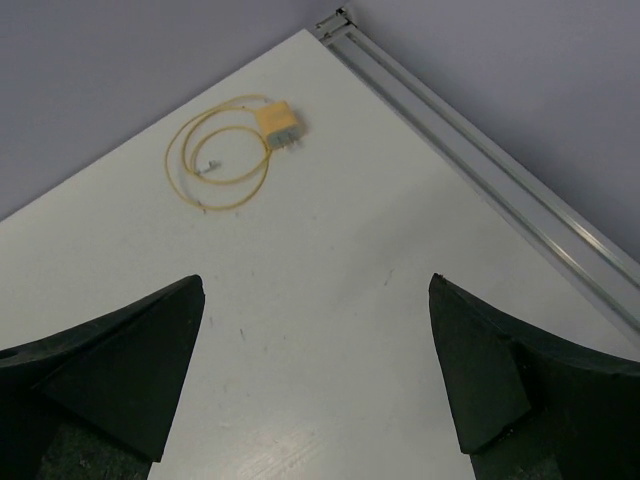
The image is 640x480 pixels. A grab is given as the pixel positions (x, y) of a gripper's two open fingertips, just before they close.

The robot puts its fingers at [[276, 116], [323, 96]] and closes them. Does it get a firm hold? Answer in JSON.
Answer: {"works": false, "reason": "finger_hits_object"}

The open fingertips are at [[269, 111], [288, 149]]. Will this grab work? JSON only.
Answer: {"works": true}

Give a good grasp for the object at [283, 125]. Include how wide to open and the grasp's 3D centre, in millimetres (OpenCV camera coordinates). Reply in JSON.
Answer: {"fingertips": [[256, 140], [304, 118]], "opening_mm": 63, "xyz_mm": [-56, -129, 464]}

